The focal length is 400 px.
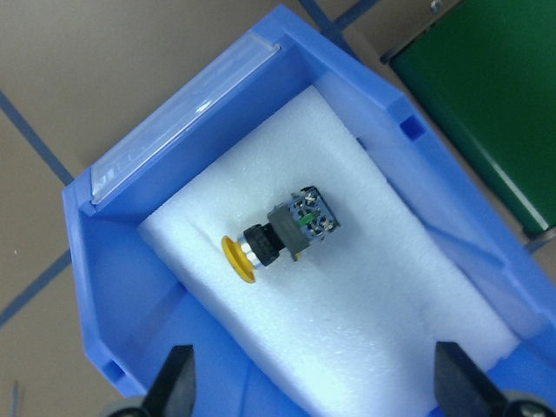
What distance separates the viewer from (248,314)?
311 mm

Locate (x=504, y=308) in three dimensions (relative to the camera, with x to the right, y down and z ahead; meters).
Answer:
(0.149, 0.066, 0.268)

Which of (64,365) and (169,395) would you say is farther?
(64,365)

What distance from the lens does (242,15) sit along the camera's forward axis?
311 millimetres

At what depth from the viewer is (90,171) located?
0.921ft

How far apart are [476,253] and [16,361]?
38.2cm

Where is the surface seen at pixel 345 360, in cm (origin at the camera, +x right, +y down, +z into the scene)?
(5.0, 11.6, 31.1)

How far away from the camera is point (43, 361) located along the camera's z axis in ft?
1.159

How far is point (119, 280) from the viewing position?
0.252 metres

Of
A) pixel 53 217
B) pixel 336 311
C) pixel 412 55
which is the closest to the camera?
pixel 412 55

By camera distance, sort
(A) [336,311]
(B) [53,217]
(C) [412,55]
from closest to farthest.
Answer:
(C) [412,55] → (A) [336,311] → (B) [53,217]

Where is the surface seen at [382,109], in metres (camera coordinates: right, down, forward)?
(0.047, -0.046, 0.187)

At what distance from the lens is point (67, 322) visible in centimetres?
34.8

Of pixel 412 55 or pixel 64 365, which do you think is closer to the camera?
pixel 412 55

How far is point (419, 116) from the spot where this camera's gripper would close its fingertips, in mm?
115

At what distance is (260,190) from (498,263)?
16.4 centimetres

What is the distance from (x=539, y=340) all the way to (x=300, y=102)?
0.720 ft

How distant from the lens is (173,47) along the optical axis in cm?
31.5

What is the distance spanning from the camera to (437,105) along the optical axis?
0.829 feet

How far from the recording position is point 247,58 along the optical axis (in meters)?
0.256

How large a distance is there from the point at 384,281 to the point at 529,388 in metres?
0.121

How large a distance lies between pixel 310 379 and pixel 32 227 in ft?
0.856

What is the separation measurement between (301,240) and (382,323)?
3.91 inches

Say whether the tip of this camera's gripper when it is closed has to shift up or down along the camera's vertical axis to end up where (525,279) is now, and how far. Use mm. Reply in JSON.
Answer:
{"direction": "up", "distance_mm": 25}

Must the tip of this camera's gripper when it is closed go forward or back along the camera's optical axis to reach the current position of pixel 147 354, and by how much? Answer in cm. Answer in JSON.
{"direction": "forward", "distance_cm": 6.7}

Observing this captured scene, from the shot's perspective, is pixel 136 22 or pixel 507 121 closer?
pixel 507 121

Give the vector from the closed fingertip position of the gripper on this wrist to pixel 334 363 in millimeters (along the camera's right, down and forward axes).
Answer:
(29, 61, 152)
